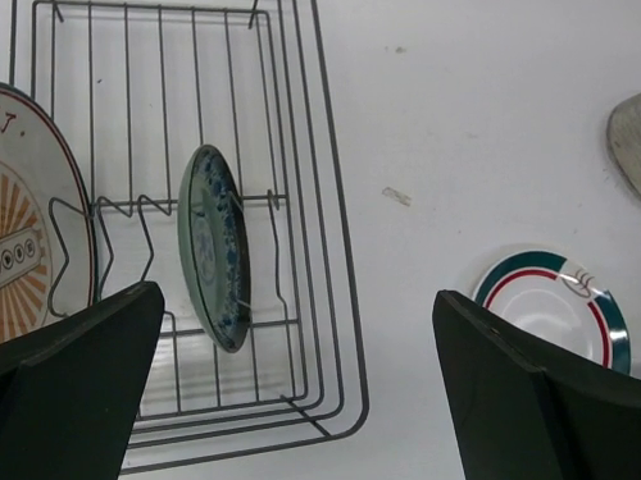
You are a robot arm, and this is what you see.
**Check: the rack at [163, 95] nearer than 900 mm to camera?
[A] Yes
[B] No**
A

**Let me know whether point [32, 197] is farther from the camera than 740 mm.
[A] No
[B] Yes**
A

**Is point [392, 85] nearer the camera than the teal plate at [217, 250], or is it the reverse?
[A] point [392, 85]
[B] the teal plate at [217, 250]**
B

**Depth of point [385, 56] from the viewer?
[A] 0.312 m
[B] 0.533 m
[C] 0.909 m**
B

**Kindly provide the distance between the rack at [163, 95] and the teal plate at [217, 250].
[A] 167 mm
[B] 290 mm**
A

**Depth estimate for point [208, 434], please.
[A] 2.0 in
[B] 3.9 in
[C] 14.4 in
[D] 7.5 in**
C

